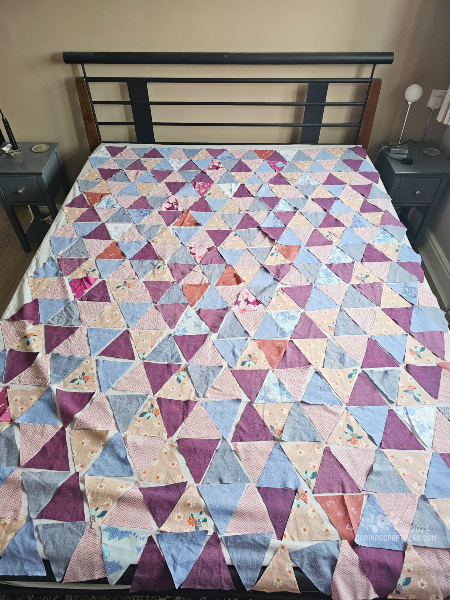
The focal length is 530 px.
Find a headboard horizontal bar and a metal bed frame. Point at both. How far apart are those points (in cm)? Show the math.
Headboard horizontal bar: pixel (230, 57), depth ~ 254.3 cm
Metal bed frame: pixel (291, 59), depth ~ 252.8 cm
Gap in the image plane ~ 28.9 cm
Depth gap = 254.3 - 252.8 = 1.5 cm
Distance = sqrt(gap in the image plane**2 + depth gap**2) = sqrt(28.9**2 + 1.5**2) = 28.9 cm
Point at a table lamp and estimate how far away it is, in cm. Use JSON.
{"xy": [410, 99], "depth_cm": 253.1}
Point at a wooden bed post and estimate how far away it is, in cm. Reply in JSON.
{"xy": [87, 114], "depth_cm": 270.5}
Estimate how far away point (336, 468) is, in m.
1.57
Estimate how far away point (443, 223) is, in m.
2.73
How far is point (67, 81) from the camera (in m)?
2.69
